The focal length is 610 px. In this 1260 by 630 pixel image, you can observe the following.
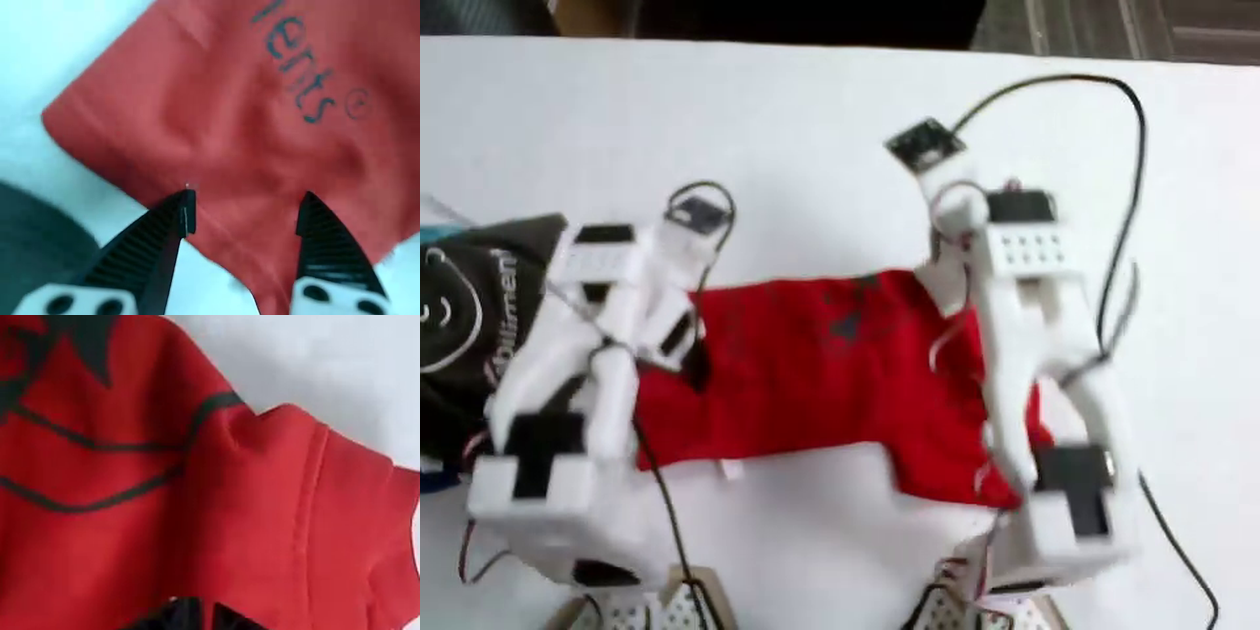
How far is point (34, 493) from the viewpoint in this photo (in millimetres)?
176

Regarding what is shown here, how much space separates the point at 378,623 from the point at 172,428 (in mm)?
87

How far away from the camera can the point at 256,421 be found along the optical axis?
0.172 m

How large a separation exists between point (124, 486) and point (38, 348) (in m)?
0.044

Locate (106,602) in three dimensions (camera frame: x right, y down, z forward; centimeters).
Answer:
(-3.1, 3.9, 18.0)

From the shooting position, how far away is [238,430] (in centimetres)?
17.1

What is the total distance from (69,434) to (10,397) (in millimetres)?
19

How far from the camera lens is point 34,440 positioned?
6.87 inches

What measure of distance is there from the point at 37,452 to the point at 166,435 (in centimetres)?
3.7

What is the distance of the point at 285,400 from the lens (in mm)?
181

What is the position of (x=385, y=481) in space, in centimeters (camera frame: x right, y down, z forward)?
(5.2, 0.3, 18.0)

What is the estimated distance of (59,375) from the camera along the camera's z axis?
0.170m

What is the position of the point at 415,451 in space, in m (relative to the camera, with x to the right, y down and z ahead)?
(0.062, -0.006, 0.185)

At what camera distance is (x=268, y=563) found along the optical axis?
16.9cm

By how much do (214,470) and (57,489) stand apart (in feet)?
0.149

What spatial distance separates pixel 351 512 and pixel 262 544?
29mm

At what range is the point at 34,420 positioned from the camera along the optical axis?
17.3 cm

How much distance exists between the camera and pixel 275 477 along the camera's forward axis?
170 mm
